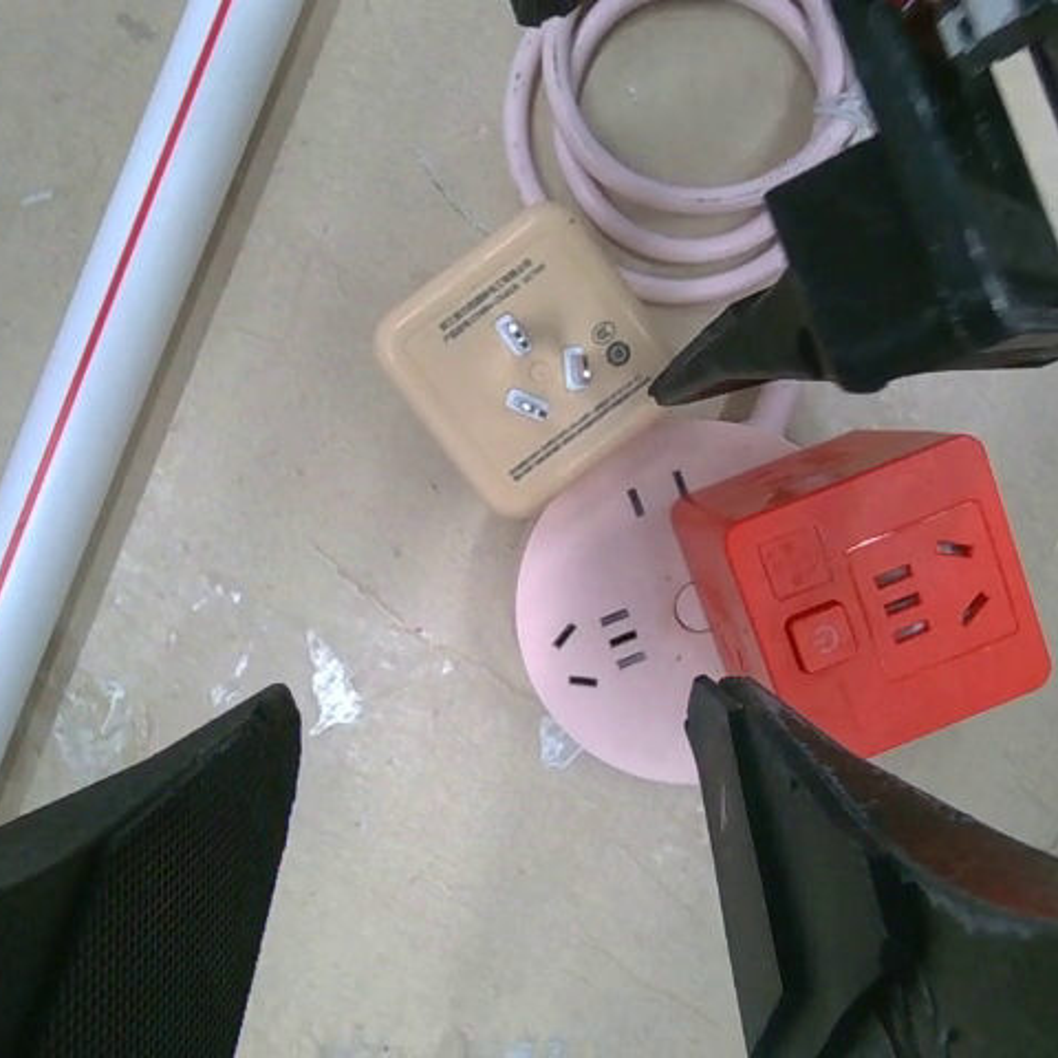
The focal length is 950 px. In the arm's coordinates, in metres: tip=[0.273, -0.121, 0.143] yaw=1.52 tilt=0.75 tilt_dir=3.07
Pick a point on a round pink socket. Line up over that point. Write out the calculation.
Round pink socket: pixel (609, 616)
Going straight down, the gripper lands at: (521, 591)
Offset right in the picture ≈ 0.023 m
Offset up in the picture ≈ -0.007 m
Picture right, in the arm's axes = (cos(yaw), sin(yaw)) = (cos(1.52), sin(1.52)) = (0.051, 0.999)
Picture up, in the arm's axes = (-sin(yaw), cos(yaw)) = (-0.999, 0.051)
Move = offset right × picture right + offset up × picture up = 0.023 × (0.051, 0.999) + (-0.007) × (-0.999, 0.051) = (0.008, 0.023) m
Goal = tip + move = (0.273, -0.121) + (0.008, 0.023) = (0.281, -0.098) m
Length of the move = √(0.008² + 0.023²) = 0.024 m
Lined up before moving (within 0.02 m)? 0.024 ≥ 0.02, so no
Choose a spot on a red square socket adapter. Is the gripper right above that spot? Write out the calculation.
Red square socket adapter: pixel (849, 545)
Going straight down, the gripper lands at: (521, 591)
Offset right in the picture ≈ 0.069 m
Offset up in the picture ≈ 0.019 m
Picture right, in the arm's axes = (cos(yaw), sin(yaw)) = (cos(1.52), sin(1.52)) = (0.051, 0.999)
Picture up, in the arm's axes = (-sin(yaw), cos(yaw)) = (-0.999, 0.051)
Move = offset right × picture right + offset up × picture up = 0.069 × (0.051, 0.999) + 0.019 × (-0.999, 0.051) = (-0.015, 0.070) m
Goal = tip + move = (0.273, -0.121) + (-0.015, 0.070) = (0.258, -0.051) m
Length of the move = √((-0.015)² + 0.070²) = 0.072 m
Lined up (within 0.02 m)? 0.072 ≥ 0.02, so no
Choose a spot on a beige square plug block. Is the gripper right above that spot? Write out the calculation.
Beige square plug block: pixel (519, 353)
Going straight down, the gripper lands at: (521, 591)
Offset right in the picture ≈ 0.000 m
Offset up in the picture ≈ 0.059 m
Picture right, in the arm's axes = (cos(yaw), sin(yaw)) = (cos(1.52), sin(1.52)) = (0.051, 0.999)
Picture up, in the arm's axes = (-sin(yaw), cos(yaw)) = (-0.999, 0.051)
Move = offset right × picture right + offset up × picture up = 0.000 × (0.051, 0.999) + 0.059 × (-0.999, 0.051) = (-0.059, 0.003) m
Goal = tip + move = (0.273, -0.121) + (-0.059, 0.003) = (0.214, -0.118) m
Length of the move = √((-0.059)² + 0.003²) = 0.059 m
Lined up (within 0.02 m)? 0.059 ≥ 0.02, so no
